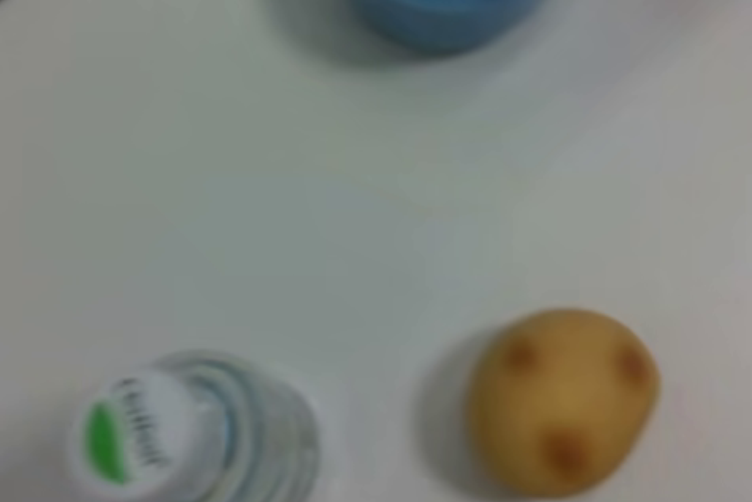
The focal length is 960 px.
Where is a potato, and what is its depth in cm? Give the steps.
Pixel: (567, 385)
Edges: (510, 485), (606, 317)
Size in pixels = sqrt((606 - 510)^2 + (485 - 317)^2) = 193 px
True size ≈ 7.3 cm
Depth = focal length * true size / size in pixels = 960 * 7.3 / 193 = 36.3 cm
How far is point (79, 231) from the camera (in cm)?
45.0
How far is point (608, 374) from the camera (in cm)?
35.5
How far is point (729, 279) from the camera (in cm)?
40.5
